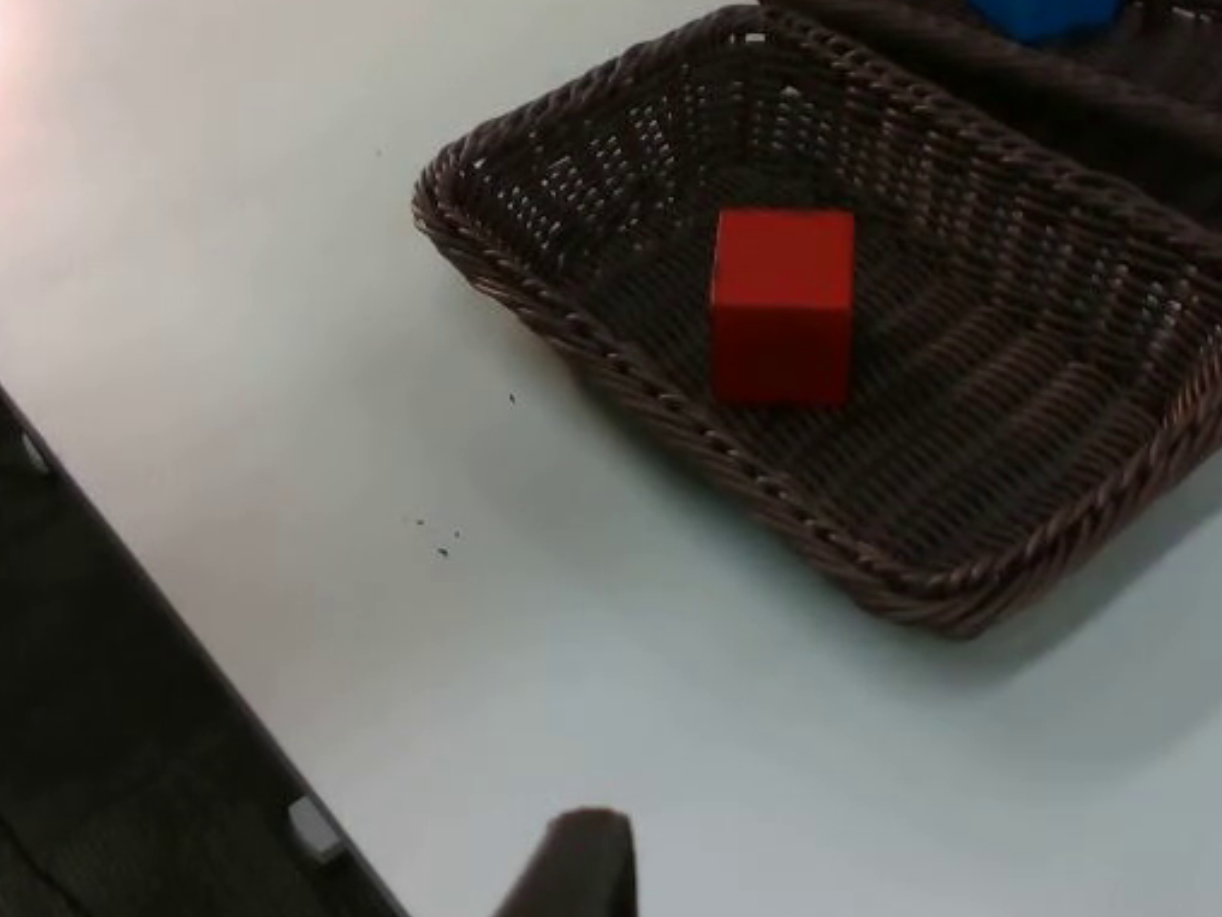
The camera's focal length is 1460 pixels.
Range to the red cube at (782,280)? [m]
About 0.497 metres

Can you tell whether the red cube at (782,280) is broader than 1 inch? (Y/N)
Y

